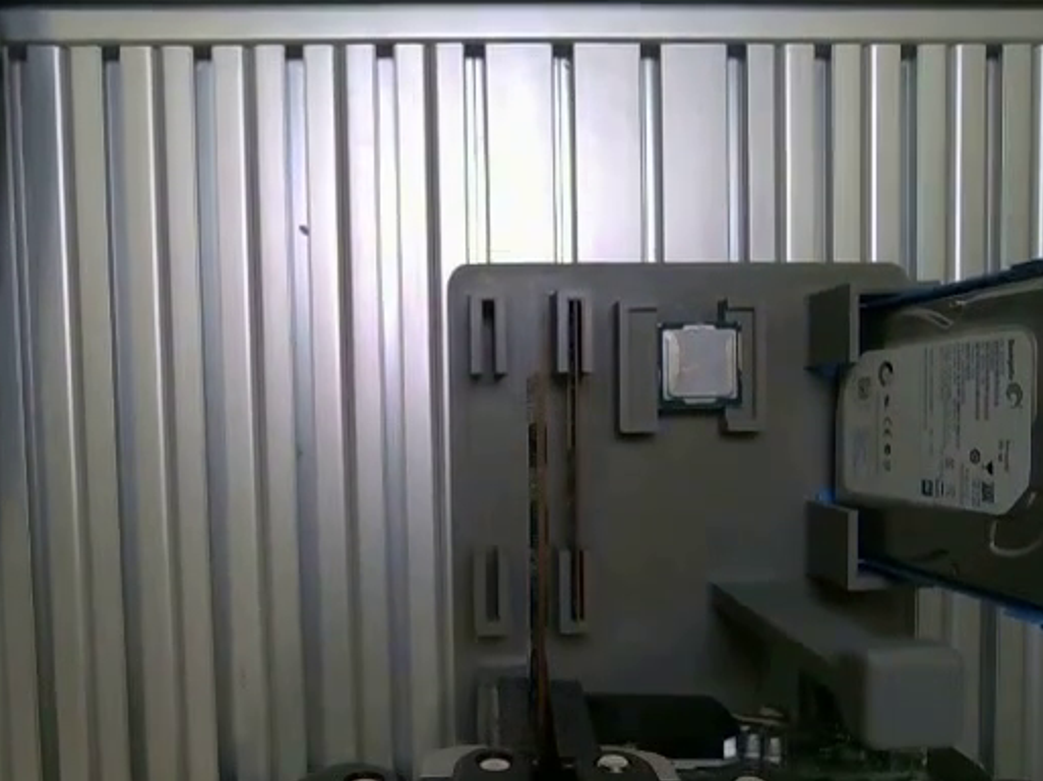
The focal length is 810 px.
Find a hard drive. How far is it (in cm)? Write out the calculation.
Location: (980, 397)
Edge pixels: (979, 592), (981, 286)
Size in the image = √((981 − 979)² + (592 − 286)²) = 306 px
Real size ≈ 10.1 cm
Depth = focal length × real size ÷ size in the image = 810 × 10.1 ÷ 306 = 26.7 cm
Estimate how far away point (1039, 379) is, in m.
0.235
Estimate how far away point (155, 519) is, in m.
0.355
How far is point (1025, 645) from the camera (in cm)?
37.3
